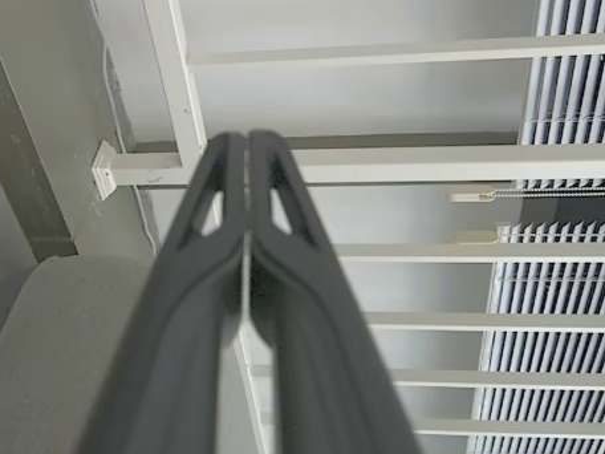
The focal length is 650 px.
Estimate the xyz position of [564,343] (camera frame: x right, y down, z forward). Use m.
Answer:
(0.488, 0.211, 1.337)

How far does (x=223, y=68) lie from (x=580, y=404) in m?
1.031

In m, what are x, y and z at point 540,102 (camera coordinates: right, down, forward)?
(0.348, -0.185, 0.983)

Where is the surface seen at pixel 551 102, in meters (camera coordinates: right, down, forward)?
(0.363, -0.184, 0.982)

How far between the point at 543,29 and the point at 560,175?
23.1 cm

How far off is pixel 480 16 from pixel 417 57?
0.276 metres

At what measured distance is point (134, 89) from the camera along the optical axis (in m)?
1.133

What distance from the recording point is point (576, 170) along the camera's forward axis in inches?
39.49

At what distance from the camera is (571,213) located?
3.741 ft

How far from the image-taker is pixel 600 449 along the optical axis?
1.528 m

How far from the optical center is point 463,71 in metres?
1.113

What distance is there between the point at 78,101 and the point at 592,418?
120.1 cm

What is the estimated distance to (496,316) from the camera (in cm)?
126.6

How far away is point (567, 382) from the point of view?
4.471ft

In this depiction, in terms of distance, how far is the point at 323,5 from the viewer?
1.058 metres

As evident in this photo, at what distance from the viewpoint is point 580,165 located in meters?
0.997
